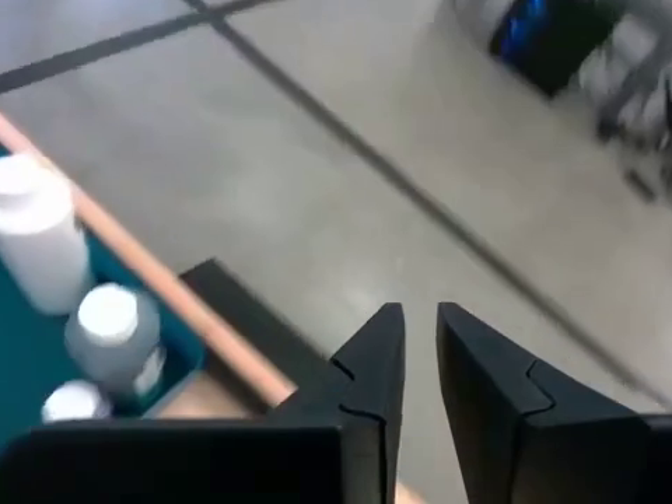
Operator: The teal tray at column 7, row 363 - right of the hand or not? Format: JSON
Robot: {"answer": false}
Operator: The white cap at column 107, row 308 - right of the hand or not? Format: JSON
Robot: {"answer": false}
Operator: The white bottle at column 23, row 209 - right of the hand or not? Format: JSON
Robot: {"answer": false}
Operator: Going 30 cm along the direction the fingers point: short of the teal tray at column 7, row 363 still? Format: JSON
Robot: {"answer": false}
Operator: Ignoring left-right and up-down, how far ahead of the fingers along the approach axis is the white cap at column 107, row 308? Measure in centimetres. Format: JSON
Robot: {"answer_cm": 12.5}
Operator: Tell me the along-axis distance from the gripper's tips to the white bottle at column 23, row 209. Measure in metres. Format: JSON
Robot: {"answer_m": 0.169}
